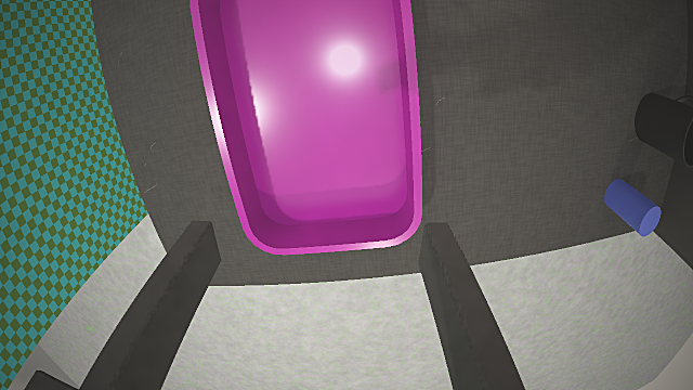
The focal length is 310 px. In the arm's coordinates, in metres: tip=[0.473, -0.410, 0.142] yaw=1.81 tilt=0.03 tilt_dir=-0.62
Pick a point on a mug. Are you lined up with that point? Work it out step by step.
Mug: pixel (667, 126)
Going straight down, the gripper lands at: (338, 123)
Error right in the picture ≈ 0.370 m
Error up in the picture ≈ 0.044 m
Picture right, in the arm's axes = (cos(yaw), sin(yaw)) = (cos(1.81), sin(1.81)) = (-0.237, 0.972)
Picture up, in the arm's axes = (-sin(yaw), cos(yaw)) = (-0.972, -0.237)
Move = error right × picture right + error up × picture up = 0.370 × (-0.237, 0.972) + 0.044 × (-0.972, -0.237) = (-0.130, 0.349) m
Target = tip + move = (0.473, -0.410) + (-0.130, 0.349) = (0.343, -0.061) m
Distance to move = √((-0.130)² + 0.349²) = 0.372 m
Lined up (within 0.02 m)? 0.372 ≥ 0.02, so no
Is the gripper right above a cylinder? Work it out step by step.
Cylinder: pixel (632, 207)
Going straight down, the gripper lands at: (338, 123)
Error right in the picture ≈ 0.352 m
Error up in the picture ≈ -0.061 m
Picture right, in the arm's axes = (cos(yaw), sin(yaw)) = (cos(1.81), sin(1.81)) = (-0.237, 0.972)
Picture up, in the arm's axes = (-sin(yaw), cos(yaw)) = (-0.972, -0.237)
Move = error right × picture right + error up × picture up = 0.352 × (-0.237, 0.972) + (-0.061) × (-0.972, -0.237) = (-0.024, 0.357) m
Target = tip + move = (0.473, -0.410) + (-0.024, 0.357) = (0.449, -0.053) m
Distance to move = √((-0.024)² + 0.357²) = 0.358 m
Lined up (within 0.02 m)? 0.358 ≥ 0.02, so no
